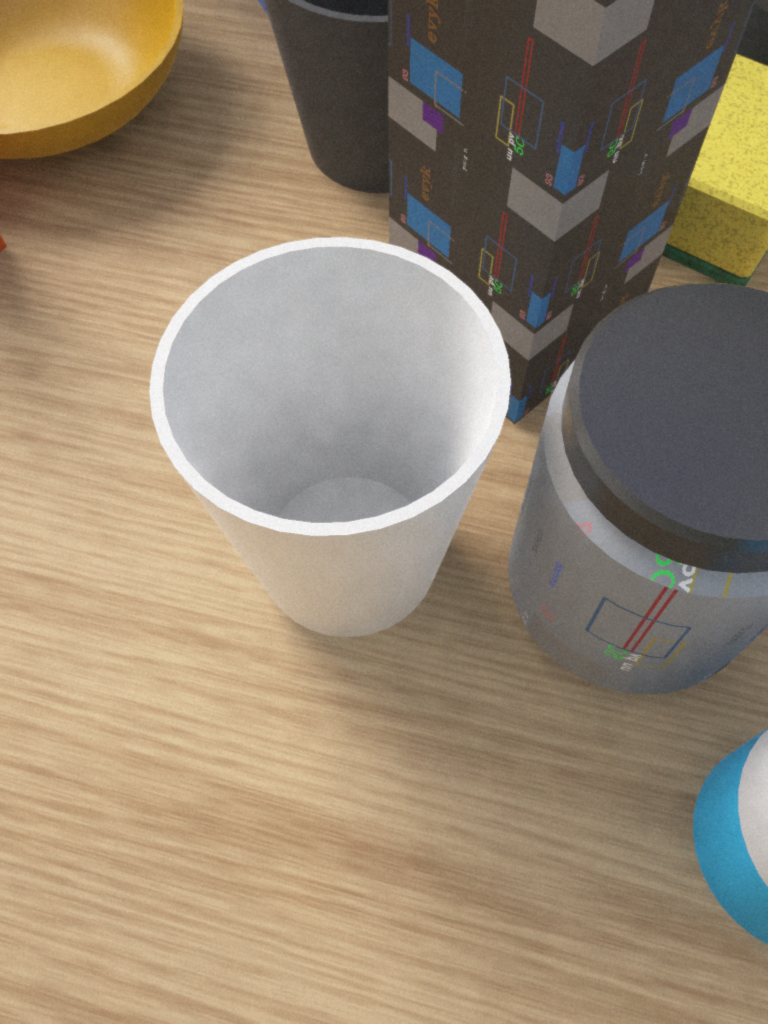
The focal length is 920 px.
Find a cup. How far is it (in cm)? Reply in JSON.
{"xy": [333, 420], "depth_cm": 29.4}
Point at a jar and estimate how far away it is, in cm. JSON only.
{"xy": [652, 494], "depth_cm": 20.0}
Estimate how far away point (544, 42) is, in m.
0.208
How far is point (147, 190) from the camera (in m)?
0.387
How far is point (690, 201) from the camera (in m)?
0.339
